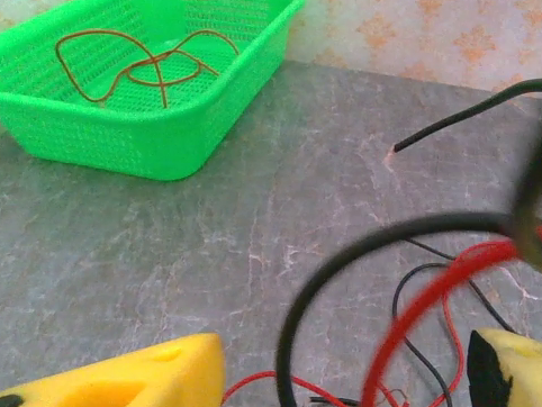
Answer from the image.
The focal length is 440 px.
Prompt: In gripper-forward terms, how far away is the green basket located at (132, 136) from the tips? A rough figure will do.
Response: About 28 cm along the axis.

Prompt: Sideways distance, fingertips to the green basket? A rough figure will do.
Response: Close to 18 cm left.

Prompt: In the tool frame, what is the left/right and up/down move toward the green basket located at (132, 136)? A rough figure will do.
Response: It's 18 cm left and 5 cm down.

